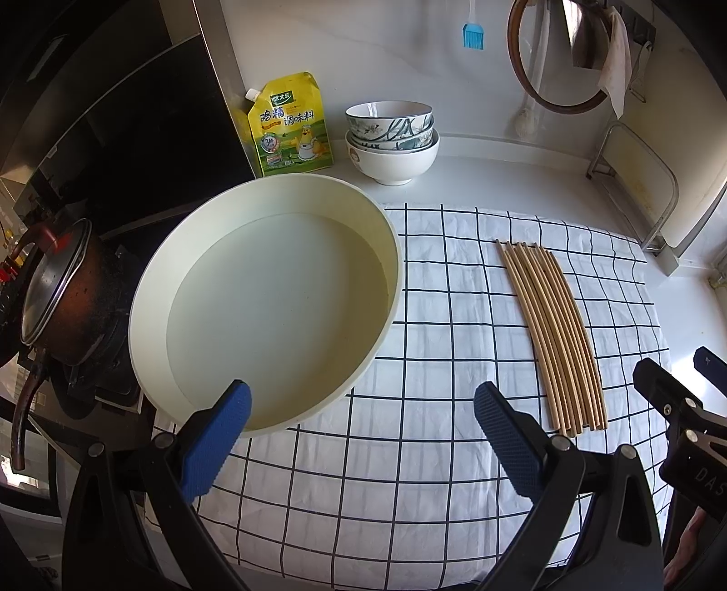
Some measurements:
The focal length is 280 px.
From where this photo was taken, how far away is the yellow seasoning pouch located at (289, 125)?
374 mm.
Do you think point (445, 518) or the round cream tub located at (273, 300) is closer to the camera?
Point (445, 518).
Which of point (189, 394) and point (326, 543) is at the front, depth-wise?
Point (326, 543).
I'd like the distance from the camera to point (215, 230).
322 mm.
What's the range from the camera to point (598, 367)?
232 mm.
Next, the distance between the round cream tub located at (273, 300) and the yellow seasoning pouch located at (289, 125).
303 mm.
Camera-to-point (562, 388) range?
224 mm.
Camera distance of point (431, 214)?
339 mm.
